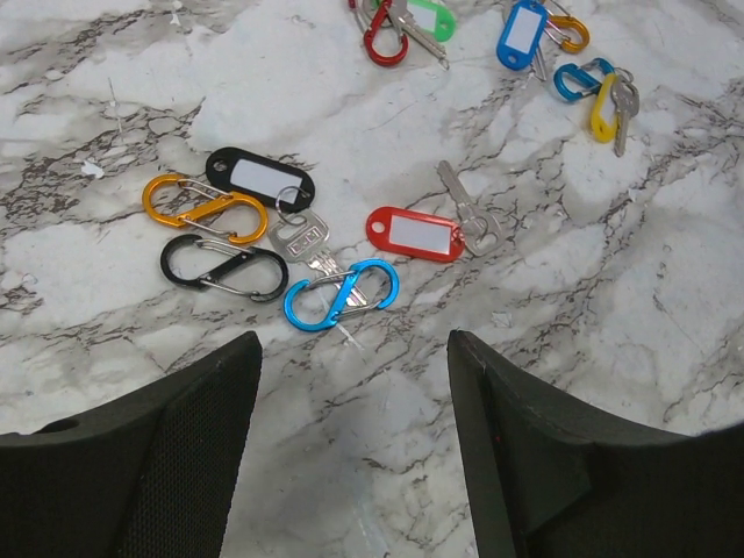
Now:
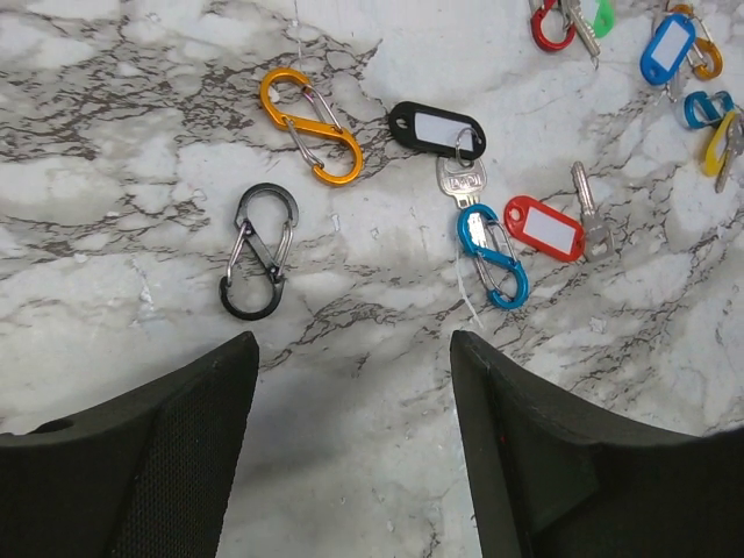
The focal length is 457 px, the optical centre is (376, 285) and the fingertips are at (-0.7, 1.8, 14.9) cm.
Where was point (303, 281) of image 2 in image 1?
[150, 340]
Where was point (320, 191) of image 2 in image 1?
[158, 249]
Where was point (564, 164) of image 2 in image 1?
[428, 166]
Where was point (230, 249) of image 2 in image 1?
[68, 324]
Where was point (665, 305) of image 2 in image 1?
[582, 282]
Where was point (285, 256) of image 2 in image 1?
[126, 319]
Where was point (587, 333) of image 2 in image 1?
[491, 330]
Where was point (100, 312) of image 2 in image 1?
out of view
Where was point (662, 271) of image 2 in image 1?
[569, 248]
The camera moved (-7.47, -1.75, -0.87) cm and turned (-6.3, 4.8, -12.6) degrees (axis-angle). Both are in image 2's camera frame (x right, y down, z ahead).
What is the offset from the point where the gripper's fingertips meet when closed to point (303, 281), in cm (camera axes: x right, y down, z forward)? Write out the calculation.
Same point in image 1: (150, 340)
Lens distortion: small
Without the rotation = (150, 340) rotated by (6.3, -4.8, 12.6) degrees = (99, 234)
Parallax in x = 99 - 303 = -204 px
Pixels from centre = 99 - 376 = -277 px
Depth = (focal length * move right - pixels from centre * move ahead) / parallax = (457 * (-7.47) - (-277) * (-0.87)) / (-204) = (-3413.79 - 240.99) / (-204) = -3654.78 / (-204) = 17.9 cm
Right of the camera = (x - centre x) * depth / focal length = (303 - 376) * 17.9 / 457 = -2.9 cm
Down from the camera = (y - centre y) * depth / focal length = (281 - 285) * 17.9 / 457 = -0.2 cm
From the fingertips = (right, down, depth) - fingertips = (-2.9, -0.2, 17.9) - (-0.7, 1.8, 14.9) = (-2.2, -2.0, 3.0) cm
Would the fingertips close on that exact spot? no
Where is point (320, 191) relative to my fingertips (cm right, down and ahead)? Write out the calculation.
Same point in image 1: (158, 249)
Lens distortion: small
Without the rotation = (158, 249) rotated by (6.3, -4.8, 12.6) degrees = (124, 141)
Parallax in x = 124 - 320 = -196 px
Pixels from centre = 124 - 376 = -252 px
Depth = (focal length * move right - pixels from centre * move ahead) / parallax = (457 * (-7.47) - (-252) * (-0.87)) / (-196) = (-3413.79 - 219.24) / (-196) = -3633.03 / (-196) = 18.5 cm
Right of the camera = (x - centre x) * depth / focal length = (320 - 376) * 18.5 / 457 = -2.3 cm
Down from the camera = (y - centre y) * depth / focal length = (191 - 285) * 18.5 / 457 = -3.8 cm
From the fingertips = (right, down, depth) - fingertips = (-2.3, -3.8, 18.5) - (-0.7, 1.8, 14.9) = (-1.6, -5.6, 3.6) cm
Would the fingertips close on that exact spot? no
